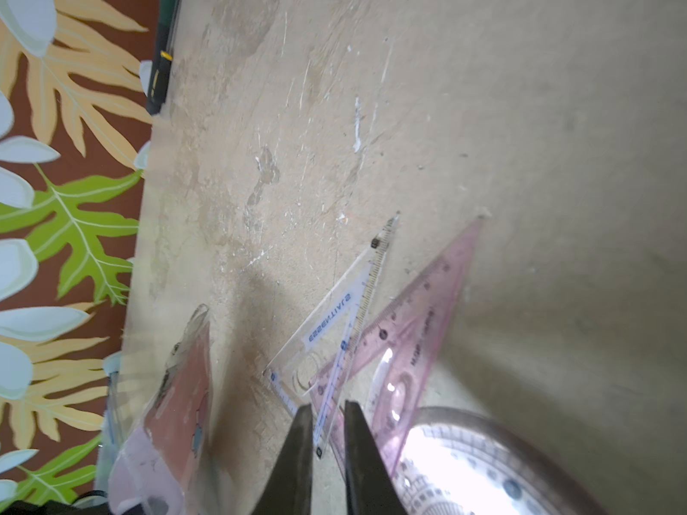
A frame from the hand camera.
How much more distant from the viewpoint is the spot at pixel (171, 208) than the spot at pixel (570, 33)? -> 24.9 cm
Which one is closer to the lens, the spot at pixel (117, 379) or the spot at pixel (413, 341), in this image? -> the spot at pixel (413, 341)
Could you tell me how far apart the spot at pixel (413, 341) and the protractor seen at (472, 464) really are? -> 4.2 cm
Give an estimate of the distance between the spot at pixel (171, 208) and the pink set square seen at (409, 329). -> 33.4 cm
the depth at the spot at pixel (99, 469)? -> 57.5 cm
